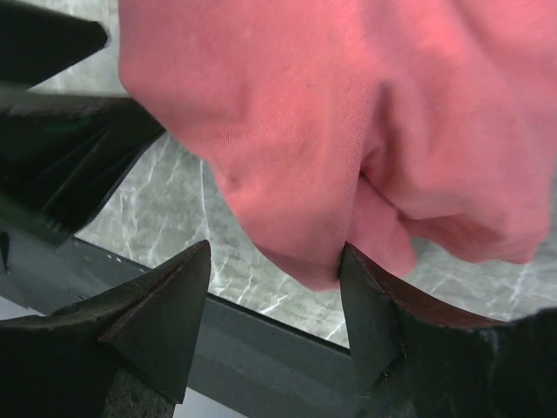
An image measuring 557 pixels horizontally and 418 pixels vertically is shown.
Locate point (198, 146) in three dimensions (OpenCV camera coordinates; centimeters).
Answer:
(-3.6, -2.5, 14.2)

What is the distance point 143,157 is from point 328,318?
0.599ft

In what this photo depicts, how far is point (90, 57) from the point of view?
0.805ft

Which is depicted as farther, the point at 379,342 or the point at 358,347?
the point at 358,347

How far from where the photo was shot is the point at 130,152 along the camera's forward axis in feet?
0.54

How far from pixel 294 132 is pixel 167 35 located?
58 millimetres

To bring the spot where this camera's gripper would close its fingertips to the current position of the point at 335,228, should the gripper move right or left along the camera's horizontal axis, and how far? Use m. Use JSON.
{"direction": "right", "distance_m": 0.025}

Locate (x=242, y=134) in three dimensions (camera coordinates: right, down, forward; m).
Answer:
(-0.017, -0.028, 0.132)

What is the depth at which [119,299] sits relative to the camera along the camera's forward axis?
0.276 ft

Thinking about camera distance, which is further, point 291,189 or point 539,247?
point 539,247

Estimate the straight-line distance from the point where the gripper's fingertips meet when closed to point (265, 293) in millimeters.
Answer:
119

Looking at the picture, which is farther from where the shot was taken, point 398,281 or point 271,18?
point 271,18

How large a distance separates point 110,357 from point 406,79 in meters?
0.12

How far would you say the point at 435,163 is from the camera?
0.438ft

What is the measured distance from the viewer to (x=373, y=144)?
0.14 metres

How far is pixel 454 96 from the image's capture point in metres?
0.12

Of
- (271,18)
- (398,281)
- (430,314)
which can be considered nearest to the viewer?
(430,314)

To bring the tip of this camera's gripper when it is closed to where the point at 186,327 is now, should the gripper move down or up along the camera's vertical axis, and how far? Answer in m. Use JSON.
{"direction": "down", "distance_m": 0.022}

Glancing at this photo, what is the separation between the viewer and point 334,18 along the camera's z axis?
0.11m

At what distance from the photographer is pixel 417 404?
0.216ft

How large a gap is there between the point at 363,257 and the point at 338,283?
0.138 feet

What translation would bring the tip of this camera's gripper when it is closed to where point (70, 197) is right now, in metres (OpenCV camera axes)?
(-0.091, -0.023, 0.002)

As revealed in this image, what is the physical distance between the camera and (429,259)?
0.20 m

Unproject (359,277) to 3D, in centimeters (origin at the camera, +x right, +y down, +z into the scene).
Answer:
(2.3, 2.2, 10.6)

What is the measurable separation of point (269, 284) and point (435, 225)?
0.434 ft

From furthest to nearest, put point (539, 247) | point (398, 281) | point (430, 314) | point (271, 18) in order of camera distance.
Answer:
point (539, 247) → point (271, 18) → point (398, 281) → point (430, 314)

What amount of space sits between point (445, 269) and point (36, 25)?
0.26 metres
